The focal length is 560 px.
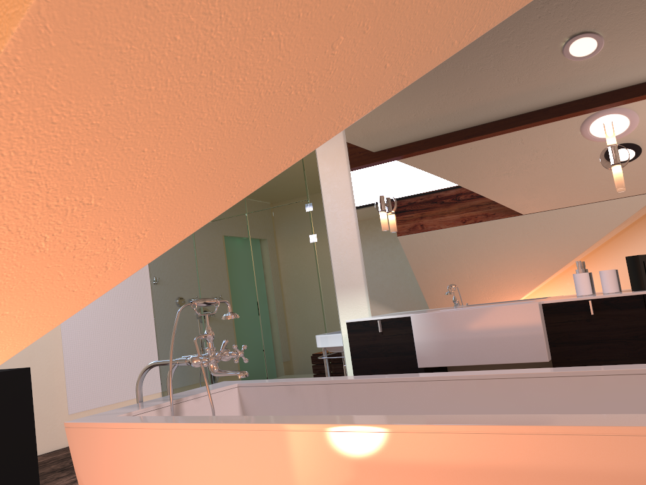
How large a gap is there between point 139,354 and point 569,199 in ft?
14.2

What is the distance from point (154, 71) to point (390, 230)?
112 inches

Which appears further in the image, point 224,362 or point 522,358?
point 224,362

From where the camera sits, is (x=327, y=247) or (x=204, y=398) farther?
(x=327, y=247)

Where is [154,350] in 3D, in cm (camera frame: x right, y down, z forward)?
(-174, 88, 577)

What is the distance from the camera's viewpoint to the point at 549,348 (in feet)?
8.41

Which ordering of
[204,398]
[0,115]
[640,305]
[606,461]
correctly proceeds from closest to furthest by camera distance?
[0,115] < [606,461] < [204,398] < [640,305]

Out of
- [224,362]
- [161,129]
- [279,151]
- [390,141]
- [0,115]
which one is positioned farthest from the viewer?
[224,362]

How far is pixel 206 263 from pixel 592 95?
3732 millimetres

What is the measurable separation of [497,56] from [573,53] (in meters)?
0.39

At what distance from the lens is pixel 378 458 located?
128 cm

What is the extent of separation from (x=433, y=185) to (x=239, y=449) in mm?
2177

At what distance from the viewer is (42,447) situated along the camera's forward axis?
182 inches

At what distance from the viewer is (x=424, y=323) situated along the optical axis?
279 centimetres

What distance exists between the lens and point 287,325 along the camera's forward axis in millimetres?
4996

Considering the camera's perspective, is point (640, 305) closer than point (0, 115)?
No

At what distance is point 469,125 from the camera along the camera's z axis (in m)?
3.15

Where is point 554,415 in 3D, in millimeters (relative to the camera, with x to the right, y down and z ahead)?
(482, 315, 1167)

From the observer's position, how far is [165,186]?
0.77 m

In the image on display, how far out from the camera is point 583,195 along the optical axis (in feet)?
9.32

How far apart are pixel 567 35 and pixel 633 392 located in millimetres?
2075

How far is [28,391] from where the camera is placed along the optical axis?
343 cm

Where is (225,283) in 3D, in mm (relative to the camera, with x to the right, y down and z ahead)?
(-933, 175, 5350)
